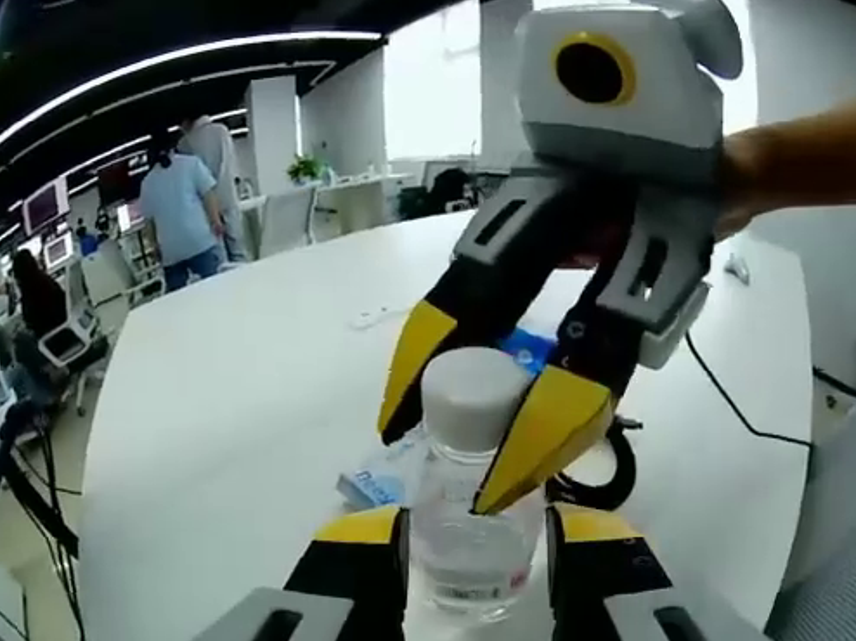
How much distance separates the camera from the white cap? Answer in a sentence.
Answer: From where the picture was taken, the white cap is about 102 mm away.
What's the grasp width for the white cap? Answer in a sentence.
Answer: The width across the white cap works out to 28 mm.
